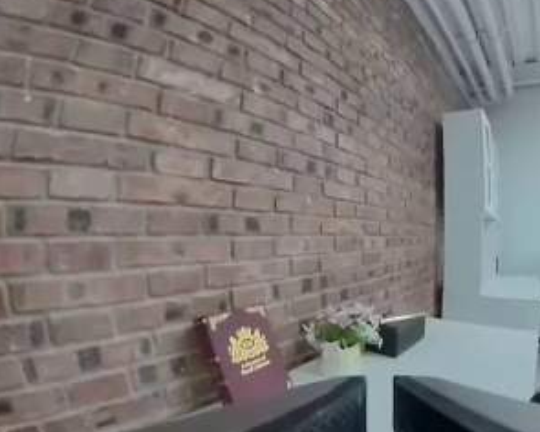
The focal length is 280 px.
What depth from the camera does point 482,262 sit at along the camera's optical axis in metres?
1.26

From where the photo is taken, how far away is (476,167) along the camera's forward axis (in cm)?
127.2

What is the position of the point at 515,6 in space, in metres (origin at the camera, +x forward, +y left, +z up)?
(1.229, -1.614, 1.654)

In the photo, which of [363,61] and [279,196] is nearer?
[279,196]

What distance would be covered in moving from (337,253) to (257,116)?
494mm

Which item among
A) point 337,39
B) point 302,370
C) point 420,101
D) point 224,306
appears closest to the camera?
point 224,306

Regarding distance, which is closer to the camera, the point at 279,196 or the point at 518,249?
the point at 279,196

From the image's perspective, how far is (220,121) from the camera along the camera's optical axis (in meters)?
0.65

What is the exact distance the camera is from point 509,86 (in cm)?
170.2

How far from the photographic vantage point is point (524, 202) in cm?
176.3

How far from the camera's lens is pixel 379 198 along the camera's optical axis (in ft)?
3.51

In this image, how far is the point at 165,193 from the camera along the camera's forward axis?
0.58 meters

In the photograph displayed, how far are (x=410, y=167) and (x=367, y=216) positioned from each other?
0.49 metres

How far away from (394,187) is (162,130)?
0.96 meters

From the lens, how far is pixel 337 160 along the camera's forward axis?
2.970 ft

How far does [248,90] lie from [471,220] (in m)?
1.38

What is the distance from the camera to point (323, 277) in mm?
849

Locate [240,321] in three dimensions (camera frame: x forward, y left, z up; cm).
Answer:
(60.2, 7.2, -22.7)

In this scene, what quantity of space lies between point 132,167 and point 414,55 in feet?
5.11

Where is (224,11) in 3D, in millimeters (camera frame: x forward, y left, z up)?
(641, 145, 501)

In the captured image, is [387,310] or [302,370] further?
[387,310]

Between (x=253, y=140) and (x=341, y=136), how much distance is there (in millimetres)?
362

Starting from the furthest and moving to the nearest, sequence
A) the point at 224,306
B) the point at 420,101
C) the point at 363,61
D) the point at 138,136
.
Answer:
1. the point at 420,101
2. the point at 363,61
3. the point at 224,306
4. the point at 138,136
